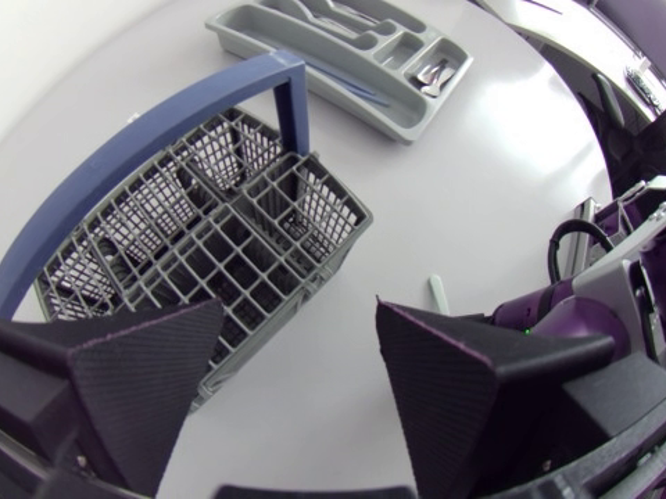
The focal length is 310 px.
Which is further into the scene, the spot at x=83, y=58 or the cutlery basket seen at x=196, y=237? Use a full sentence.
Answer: In terms of distance to the camera, between the spot at x=83, y=58 and the cutlery basket seen at x=196, y=237 the larger belongs to the spot at x=83, y=58.
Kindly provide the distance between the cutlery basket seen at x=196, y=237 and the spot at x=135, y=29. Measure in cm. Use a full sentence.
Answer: In the real scene, the cutlery basket seen at x=196, y=237 and the spot at x=135, y=29 are separated by 57.0cm, point to point.
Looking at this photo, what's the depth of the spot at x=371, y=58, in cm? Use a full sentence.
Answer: The spot at x=371, y=58 is at a depth of 36.7cm.
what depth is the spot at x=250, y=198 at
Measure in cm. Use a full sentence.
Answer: The camera sees the spot at x=250, y=198 at a depth of 18.8cm.
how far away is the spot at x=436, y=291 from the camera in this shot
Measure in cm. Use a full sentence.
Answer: Looking through the camera, the spot at x=436, y=291 is about 32.0cm away.
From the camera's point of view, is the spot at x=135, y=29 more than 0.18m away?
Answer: yes
